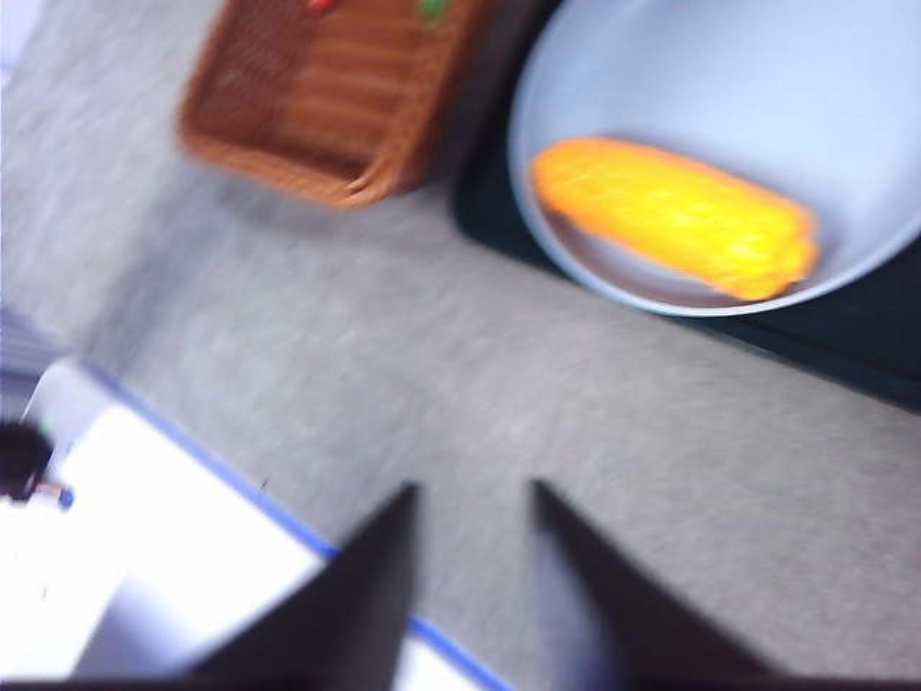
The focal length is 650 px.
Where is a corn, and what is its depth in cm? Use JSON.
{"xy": [672, 218], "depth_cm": 26.8}
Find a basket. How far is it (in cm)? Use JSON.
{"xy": [331, 88], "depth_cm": 43.2}
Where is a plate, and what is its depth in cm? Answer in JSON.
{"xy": [777, 88], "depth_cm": 29.8}
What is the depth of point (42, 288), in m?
0.562
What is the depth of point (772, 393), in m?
0.280
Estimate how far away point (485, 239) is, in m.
0.354
